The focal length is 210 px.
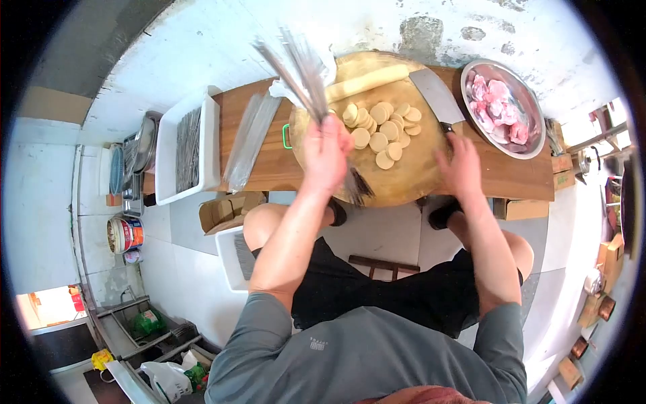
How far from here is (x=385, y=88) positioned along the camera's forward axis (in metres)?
0.482

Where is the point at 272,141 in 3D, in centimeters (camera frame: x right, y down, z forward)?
(-16.5, -21.2, 63.6)

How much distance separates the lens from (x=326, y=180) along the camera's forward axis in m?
0.286

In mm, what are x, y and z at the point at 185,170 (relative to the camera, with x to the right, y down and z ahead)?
(-541, -141, 681)

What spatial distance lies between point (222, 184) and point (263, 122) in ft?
0.868

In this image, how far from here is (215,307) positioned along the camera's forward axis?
1337 mm

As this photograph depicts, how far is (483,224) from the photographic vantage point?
0.923 feet

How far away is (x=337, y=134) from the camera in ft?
0.881

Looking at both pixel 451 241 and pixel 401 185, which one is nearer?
pixel 401 185

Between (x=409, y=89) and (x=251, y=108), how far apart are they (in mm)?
516

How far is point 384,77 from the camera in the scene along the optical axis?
0.440 m

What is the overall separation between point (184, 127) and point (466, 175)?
3.197 feet

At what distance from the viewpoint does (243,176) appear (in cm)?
65.4

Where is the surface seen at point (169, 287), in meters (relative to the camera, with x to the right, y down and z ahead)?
(-1.365, 0.720, 1.370)

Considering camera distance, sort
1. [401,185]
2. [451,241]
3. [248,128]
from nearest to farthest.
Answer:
[401,185] < [248,128] < [451,241]

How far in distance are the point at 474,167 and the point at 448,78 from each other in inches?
15.73

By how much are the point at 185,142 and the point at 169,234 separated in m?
0.941

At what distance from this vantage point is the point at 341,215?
0.831 m

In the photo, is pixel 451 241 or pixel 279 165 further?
pixel 451 241

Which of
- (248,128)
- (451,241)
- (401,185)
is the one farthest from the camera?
(451,241)

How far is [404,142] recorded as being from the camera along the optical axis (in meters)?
0.451

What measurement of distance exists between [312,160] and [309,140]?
0.093 feet
